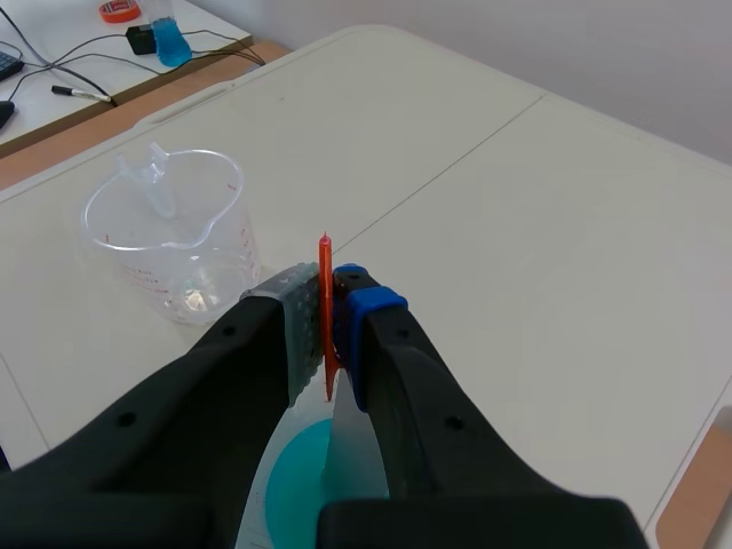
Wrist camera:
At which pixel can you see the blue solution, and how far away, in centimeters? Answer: (301, 485), 22.9 cm
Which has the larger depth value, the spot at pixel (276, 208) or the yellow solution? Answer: I can't find the yellow solution in this picture.
